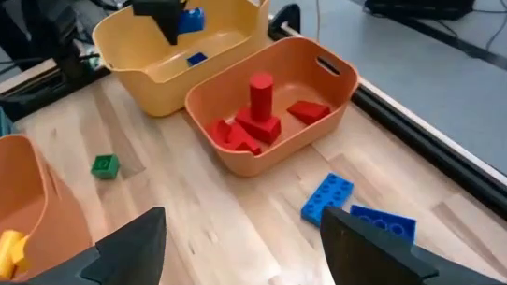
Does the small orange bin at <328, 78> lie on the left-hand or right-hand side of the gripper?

Right.

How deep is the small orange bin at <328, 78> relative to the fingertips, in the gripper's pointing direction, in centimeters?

35.0 cm.

